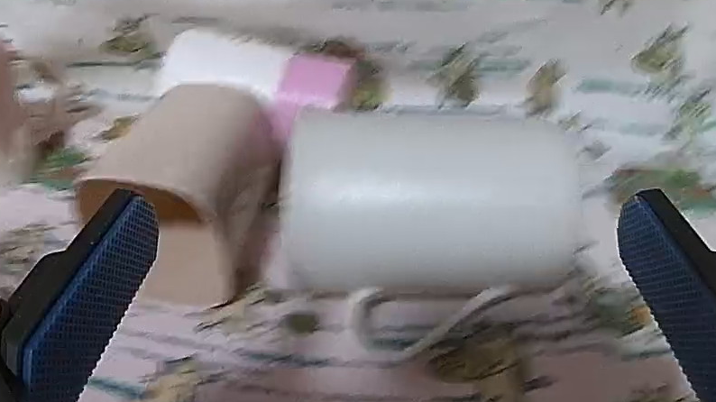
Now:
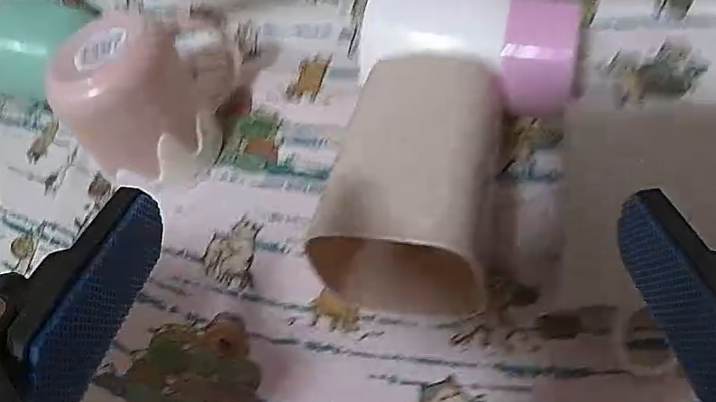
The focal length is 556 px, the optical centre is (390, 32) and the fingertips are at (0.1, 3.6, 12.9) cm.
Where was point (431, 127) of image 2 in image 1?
[194, 127]
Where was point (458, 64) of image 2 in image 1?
[232, 92]
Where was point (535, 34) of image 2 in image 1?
[305, 83]
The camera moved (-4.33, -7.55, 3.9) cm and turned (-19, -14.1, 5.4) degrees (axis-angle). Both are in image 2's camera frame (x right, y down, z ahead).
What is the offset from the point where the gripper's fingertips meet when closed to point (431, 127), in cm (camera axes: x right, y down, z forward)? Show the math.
Match in image 1: (194, 127)
Lens distortion: small
Corrected for the turn = (194, 127) rotated by (19, 14.1, -5.4) degrees = (340, -49)
Parallax in y = -49 - 127 = -176 px
Pixels from centre = -49 - 32 = -81 px
Depth = (focal length * move down - pixels from centre * move ahead) / parallax = (556 * (-7.55) - (-81) * 3.9) / (-176) = (-4197.8 - (-315.9)) / (-176) = -3881.9 / (-176) = 22.1 cm
Right of the camera = (x - centre x) * depth / focal length = (431 - 390) * 22.1 / 556 = 1.6 cm
Down from the camera = (y - centre y) * depth / focal length = (127 - 32) * 22.1 / 556 = 3.8 cm
Offset = (right, down, depth) - fingertips = (1.6, 3.8, 22.1) - (0.1, 3.6, 12.9) = (1.5, 0.2, 9.2) cm
Between the fingers? no
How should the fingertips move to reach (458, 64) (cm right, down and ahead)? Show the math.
Match in image 1: (232, 92)
Lens distortion: small
Corrected for the turn = (232, 92) rotated by (19, 14.1, -5.4) degrees = (370, -86)
Parallax in y = -86 - 64 = -150 px
Pixels from centre = -86 - 32 = -118 px
Depth = (focal length * move down - pixels from centre * move ahead) / parallax = (556 * (-7.55) - (-118) * 3.9) / (-150) = (-4197.8 - (-460.2)) / (-150) = -3737.6 / (-150) = 24.9 cm
Right of the camera = (x - centre x) * depth / focal length = (458 - 390) * 24.9 / 556 = 3.0 cm
Down from the camera = (y - centre y) * depth / focal length = (64 - 32) * 24.9 / 556 = 1.4 cm
Offset = (right, down, depth) - fingertips = (3.0, 1.4, 24.9) - (0.1, 3.6, 12.9) = (2.9, -2.2, 12.0) cm
Between the fingers? no
